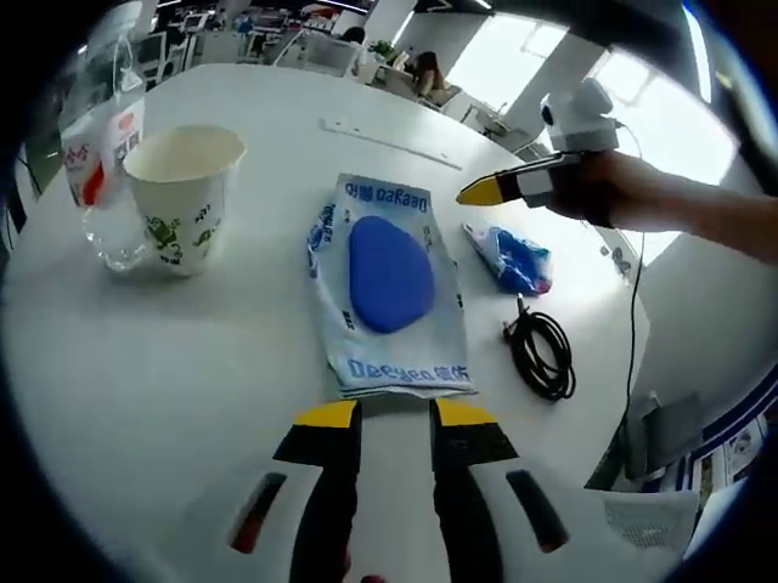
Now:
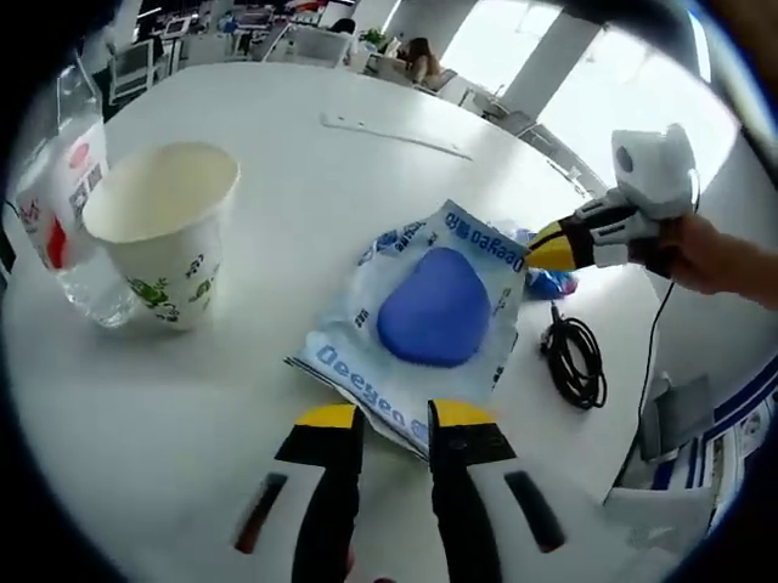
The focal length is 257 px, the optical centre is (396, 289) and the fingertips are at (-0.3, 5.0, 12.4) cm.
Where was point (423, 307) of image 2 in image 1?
[379, 272]
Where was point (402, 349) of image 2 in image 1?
[368, 314]
